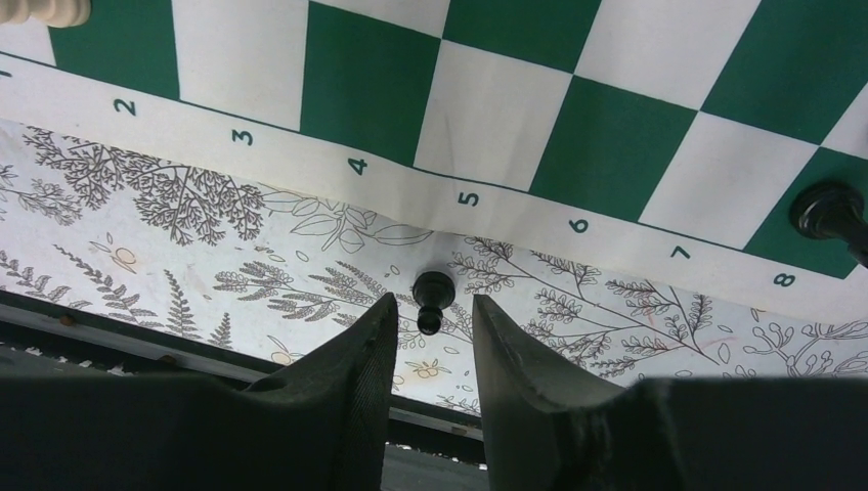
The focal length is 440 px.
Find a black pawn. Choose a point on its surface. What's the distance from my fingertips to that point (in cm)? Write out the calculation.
Where the fingertips would meet: at (435, 305), depth ~ 14.9 cm
Black pawn: at (432, 286), depth ~ 15.9 cm
Forward = object depth - fingertip depth = 15.9 - 14.9 = 1.0 cm
Right of the fingertips ~ -0.1 cm
Down from the fingertips ~ -0.5 cm
Straight-line distance = sqrt(forward**2 + right**2 + down**2) = sqrt(1.0**2 + (-0.1)**2 + (-0.5)**2) = 1.1 cm
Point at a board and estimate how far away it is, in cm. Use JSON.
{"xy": [610, 133], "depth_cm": 12.7}
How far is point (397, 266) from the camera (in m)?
0.161
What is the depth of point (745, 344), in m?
0.167
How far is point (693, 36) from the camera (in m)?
0.112
